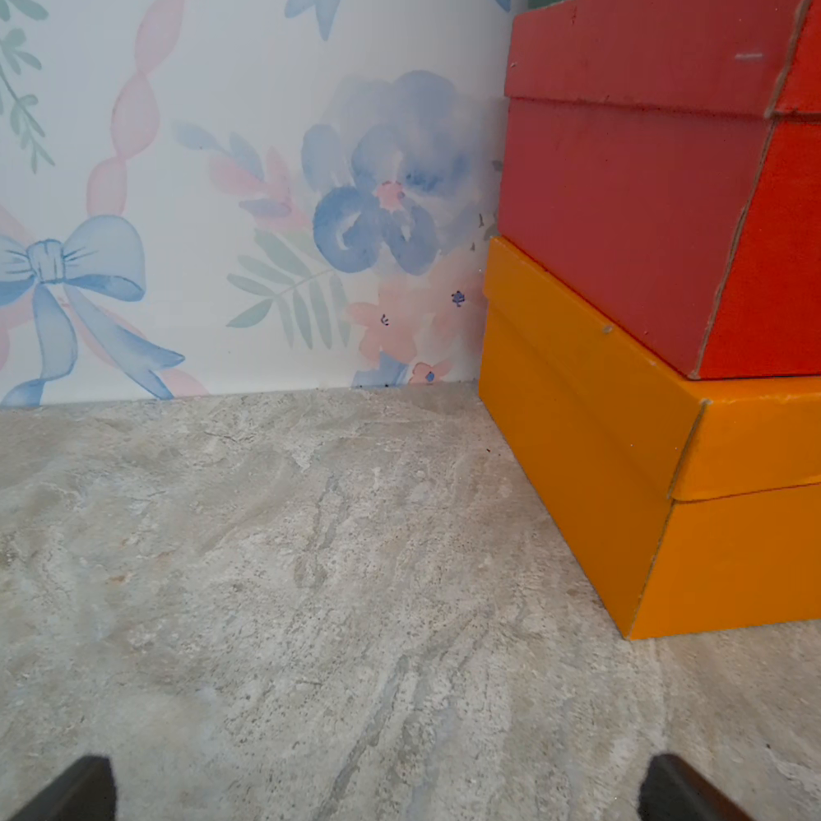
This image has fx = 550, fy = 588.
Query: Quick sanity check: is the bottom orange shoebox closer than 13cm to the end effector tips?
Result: Nope
